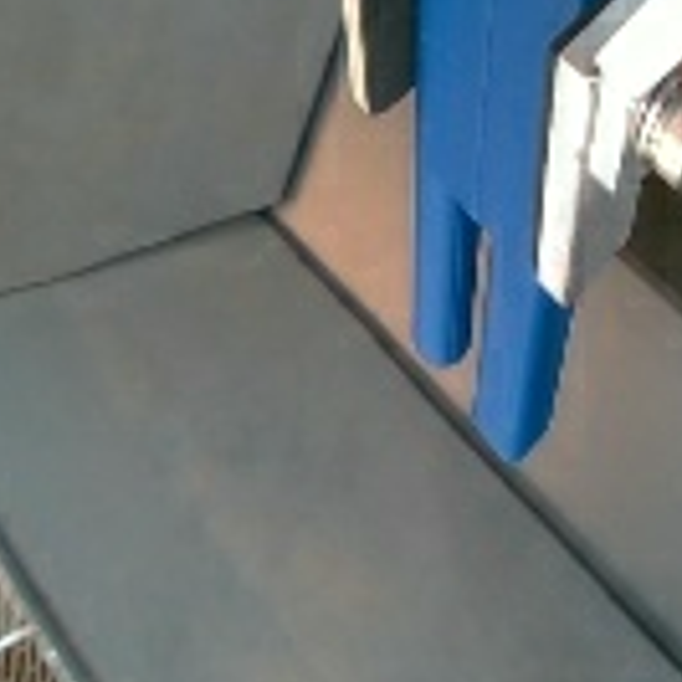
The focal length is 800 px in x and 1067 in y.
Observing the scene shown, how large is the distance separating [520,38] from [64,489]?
0.402 m

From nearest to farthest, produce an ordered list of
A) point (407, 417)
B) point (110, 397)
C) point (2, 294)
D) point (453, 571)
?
point (453, 571) → point (407, 417) → point (110, 397) → point (2, 294)

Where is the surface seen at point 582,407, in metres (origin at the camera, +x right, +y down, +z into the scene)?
(0.125, 0.026, 0.405)

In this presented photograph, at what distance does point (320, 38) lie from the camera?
1.518ft

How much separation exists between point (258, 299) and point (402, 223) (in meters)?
0.096

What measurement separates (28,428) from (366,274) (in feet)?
0.672

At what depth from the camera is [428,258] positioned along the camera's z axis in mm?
178

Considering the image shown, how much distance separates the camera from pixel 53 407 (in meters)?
0.487

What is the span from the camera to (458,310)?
0.186m

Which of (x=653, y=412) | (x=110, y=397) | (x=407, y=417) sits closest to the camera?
(x=653, y=412)

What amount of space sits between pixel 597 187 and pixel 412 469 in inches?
13.23

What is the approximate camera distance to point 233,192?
50.1cm

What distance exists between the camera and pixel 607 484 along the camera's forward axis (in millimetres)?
403

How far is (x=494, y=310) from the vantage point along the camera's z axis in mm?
160

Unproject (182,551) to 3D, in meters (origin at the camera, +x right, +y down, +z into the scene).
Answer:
(-0.083, 0.084, 0.443)

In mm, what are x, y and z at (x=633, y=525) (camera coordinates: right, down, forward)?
(150, 71, 397)

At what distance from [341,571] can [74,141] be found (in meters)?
0.244

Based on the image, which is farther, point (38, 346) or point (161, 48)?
point (38, 346)

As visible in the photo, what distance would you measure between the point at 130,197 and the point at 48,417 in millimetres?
108

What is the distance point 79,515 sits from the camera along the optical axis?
0.460 meters

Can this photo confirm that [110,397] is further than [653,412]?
Yes

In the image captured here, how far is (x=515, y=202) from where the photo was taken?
0.454ft
